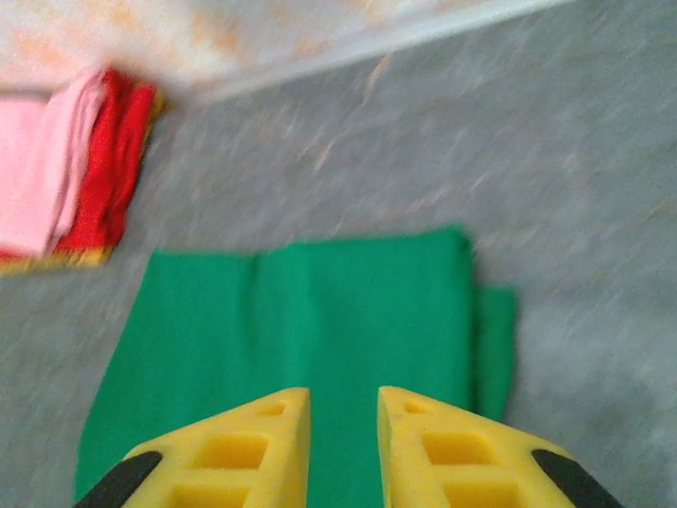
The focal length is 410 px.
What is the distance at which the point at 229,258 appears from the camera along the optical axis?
32.0cm

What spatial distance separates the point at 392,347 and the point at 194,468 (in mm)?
181

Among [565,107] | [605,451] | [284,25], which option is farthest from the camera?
[284,25]

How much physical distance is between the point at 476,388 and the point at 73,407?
0.375 metres

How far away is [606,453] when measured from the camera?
175mm

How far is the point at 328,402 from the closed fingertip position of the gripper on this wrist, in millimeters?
163

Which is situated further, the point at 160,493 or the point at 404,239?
the point at 404,239

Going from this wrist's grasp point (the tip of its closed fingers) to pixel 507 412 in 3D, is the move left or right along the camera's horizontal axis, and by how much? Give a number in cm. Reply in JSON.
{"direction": "right", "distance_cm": 7.9}

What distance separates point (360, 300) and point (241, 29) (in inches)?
10.75

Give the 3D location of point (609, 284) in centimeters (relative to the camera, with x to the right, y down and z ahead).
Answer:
(12.5, 1.6, 19.1)

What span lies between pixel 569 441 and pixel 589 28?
0.721 ft

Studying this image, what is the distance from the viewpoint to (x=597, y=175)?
20.8 centimetres

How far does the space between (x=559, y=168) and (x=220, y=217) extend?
25.6 cm

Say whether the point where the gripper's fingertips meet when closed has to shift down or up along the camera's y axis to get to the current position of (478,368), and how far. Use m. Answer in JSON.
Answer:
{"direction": "down", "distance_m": 0.024}

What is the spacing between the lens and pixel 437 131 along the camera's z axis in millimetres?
264

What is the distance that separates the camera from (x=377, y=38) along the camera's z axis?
323 millimetres

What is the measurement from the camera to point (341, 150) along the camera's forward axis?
11.86 inches

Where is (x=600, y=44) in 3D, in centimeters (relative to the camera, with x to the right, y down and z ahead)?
(14.2, -11.3, 22.5)

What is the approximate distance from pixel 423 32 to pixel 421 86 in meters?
0.048

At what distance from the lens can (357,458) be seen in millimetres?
228

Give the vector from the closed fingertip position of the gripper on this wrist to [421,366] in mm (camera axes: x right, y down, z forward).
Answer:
(41, 26, 126)

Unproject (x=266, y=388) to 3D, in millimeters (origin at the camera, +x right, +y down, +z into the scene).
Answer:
(-51, 91, 272)

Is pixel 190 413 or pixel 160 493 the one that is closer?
pixel 160 493

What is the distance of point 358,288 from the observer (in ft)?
0.819

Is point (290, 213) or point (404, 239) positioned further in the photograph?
point (290, 213)

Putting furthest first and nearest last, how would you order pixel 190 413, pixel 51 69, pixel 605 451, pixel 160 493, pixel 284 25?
pixel 51 69
pixel 284 25
pixel 190 413
pixel 605 451
pixel 160 493

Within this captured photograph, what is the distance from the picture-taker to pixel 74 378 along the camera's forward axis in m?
0.397
